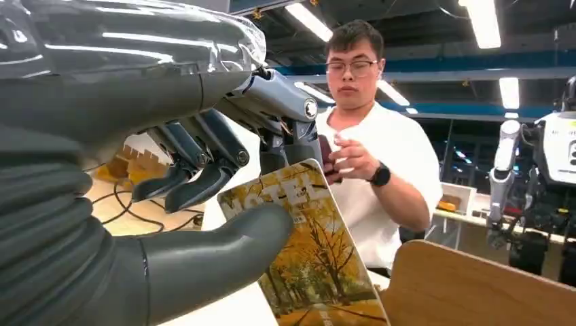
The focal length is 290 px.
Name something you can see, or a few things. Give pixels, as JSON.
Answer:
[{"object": "card", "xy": [309, 252]}]

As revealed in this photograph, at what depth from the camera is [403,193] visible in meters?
0.620
